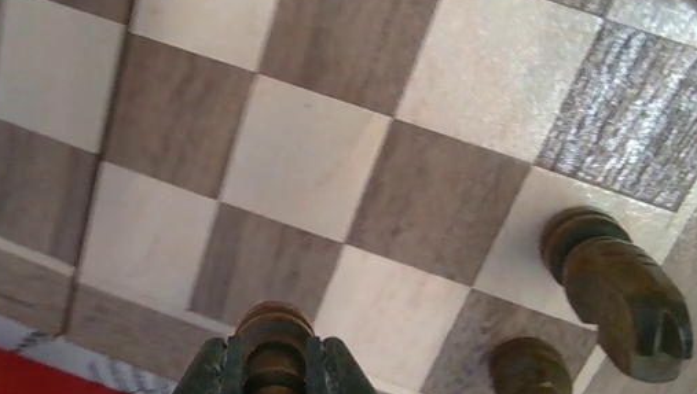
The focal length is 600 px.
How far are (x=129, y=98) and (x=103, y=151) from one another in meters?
0.01

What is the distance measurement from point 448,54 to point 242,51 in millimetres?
42

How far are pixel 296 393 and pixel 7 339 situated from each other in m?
0.14

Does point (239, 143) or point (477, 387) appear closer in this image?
point (239, 143)

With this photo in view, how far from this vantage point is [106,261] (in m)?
0.14

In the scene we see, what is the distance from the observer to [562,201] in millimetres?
130

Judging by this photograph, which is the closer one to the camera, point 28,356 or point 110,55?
point 110,55

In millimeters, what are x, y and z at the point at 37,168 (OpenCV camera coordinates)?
(-73, -7, 132)

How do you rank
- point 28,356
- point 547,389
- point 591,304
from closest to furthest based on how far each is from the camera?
1. point 591,304
2. point 547,389
3. point 28,356

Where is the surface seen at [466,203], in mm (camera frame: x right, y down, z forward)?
(24, 1, 131)

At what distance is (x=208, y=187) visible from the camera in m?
0.13

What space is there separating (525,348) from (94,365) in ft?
0.42

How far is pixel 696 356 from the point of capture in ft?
0.47

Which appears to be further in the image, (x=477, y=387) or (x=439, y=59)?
(x=477, y=387)

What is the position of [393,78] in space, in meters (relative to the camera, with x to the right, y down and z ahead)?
(0.009, -0.024, 0.122)

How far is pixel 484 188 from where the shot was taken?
0.427 ft

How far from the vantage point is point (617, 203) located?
0.428ft

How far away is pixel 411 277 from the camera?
0.14 m

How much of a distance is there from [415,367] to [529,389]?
0.03 m

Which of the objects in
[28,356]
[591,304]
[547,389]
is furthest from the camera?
[28,356]

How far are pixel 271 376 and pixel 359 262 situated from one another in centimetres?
4.8

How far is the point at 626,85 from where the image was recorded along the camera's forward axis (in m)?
0.12

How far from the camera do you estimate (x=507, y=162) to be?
0.13m
